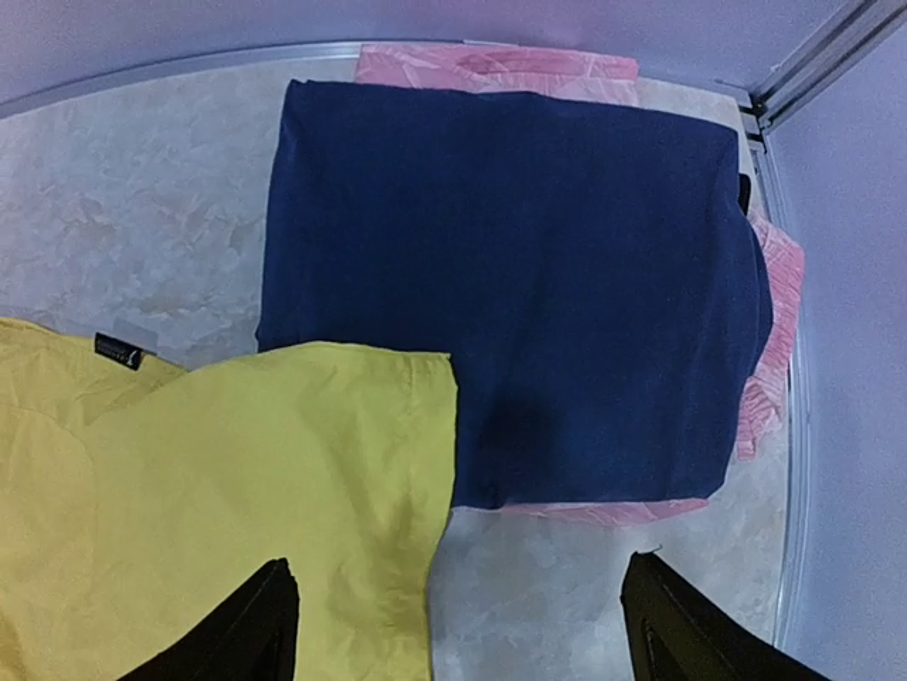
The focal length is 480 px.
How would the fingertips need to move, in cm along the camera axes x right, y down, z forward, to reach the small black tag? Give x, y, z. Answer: (-21.7, -4.7, 15.6)
